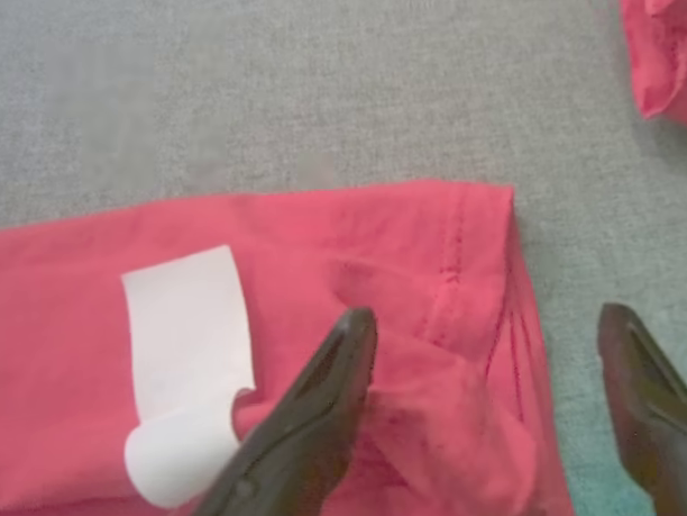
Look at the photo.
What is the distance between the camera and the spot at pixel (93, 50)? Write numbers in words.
twenty-four centimetres
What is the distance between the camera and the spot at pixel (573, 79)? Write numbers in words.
seventeen centimetres
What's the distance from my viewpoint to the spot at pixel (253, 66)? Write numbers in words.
twenty-one centimetres
